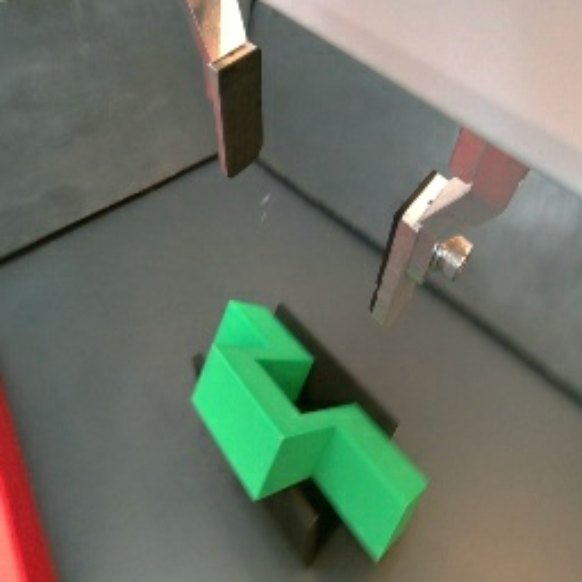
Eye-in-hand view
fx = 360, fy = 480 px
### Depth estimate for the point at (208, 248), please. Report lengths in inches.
That's 16 in.

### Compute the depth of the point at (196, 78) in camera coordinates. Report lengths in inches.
Approximately 20 in.

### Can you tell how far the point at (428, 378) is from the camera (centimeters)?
The point at (428, 378) sits about 31 cm away.

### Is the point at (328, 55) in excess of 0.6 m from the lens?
No

